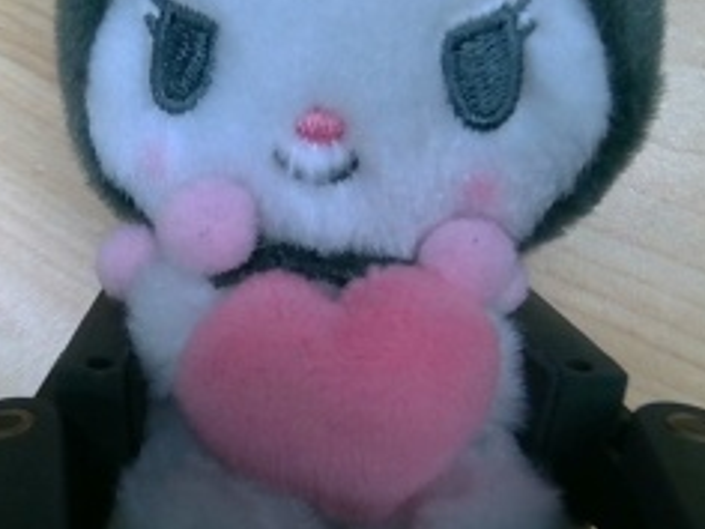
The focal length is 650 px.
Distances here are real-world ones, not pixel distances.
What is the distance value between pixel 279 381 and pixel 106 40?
4.3 centimetres

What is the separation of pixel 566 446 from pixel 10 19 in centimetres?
12.6

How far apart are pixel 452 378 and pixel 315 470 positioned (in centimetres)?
1.7

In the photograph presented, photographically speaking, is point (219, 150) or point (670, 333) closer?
point (219, 150)

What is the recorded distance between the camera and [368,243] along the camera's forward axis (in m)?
0.075

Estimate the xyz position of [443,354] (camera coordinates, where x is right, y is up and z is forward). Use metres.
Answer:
(0.009, -0.010, 0.070)

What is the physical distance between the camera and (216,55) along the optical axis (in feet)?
0.228

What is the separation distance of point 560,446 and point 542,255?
0.234ft

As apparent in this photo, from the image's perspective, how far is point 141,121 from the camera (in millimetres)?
72

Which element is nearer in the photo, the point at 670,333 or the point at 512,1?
the point at 512,1

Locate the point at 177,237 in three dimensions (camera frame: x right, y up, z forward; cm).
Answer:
(-2.0, 0.3, 7.1)

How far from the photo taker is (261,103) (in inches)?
2.78

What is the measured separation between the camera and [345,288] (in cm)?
7.4

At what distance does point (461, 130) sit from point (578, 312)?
85 millimetres

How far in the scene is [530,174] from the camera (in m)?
0.076

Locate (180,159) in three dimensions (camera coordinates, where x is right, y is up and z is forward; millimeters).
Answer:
(-20, 12, 72)

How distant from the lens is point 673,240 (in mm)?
148

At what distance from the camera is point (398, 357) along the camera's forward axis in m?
0.069

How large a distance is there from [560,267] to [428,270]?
7.8cm

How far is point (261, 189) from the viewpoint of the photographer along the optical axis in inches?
2.87
